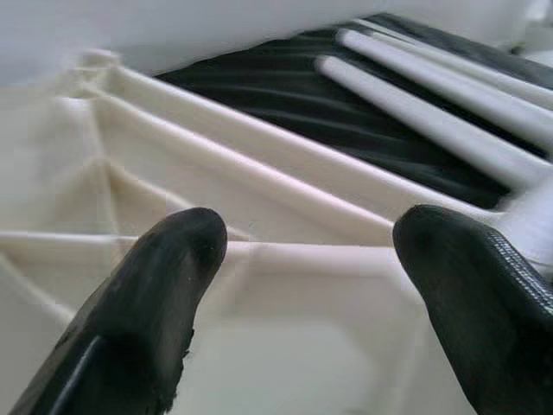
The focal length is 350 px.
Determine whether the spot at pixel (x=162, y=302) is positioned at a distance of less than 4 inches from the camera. yes
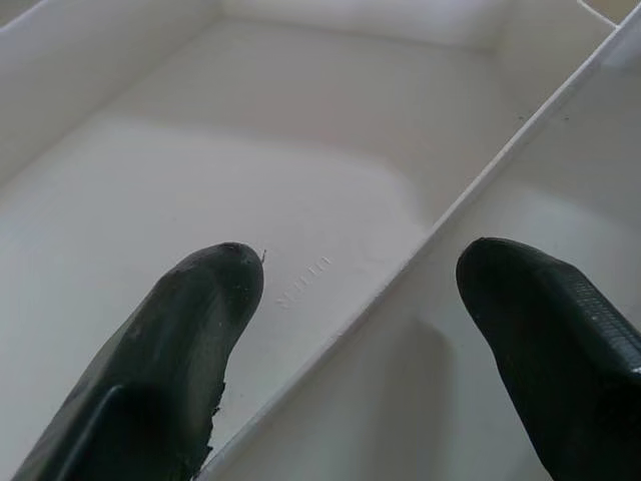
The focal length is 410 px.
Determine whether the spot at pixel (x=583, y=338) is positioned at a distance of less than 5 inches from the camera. yes
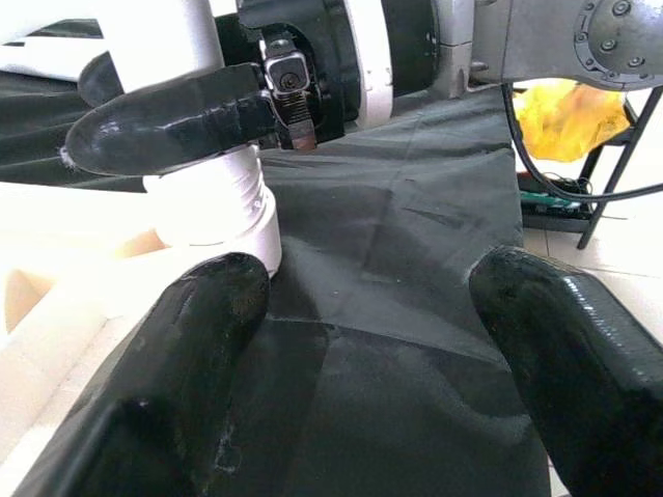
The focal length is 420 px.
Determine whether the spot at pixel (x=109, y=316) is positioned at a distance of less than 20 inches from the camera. yes
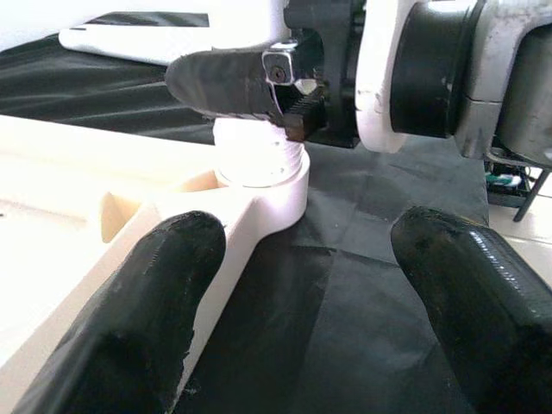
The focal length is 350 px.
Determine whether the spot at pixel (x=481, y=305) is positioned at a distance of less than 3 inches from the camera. yes
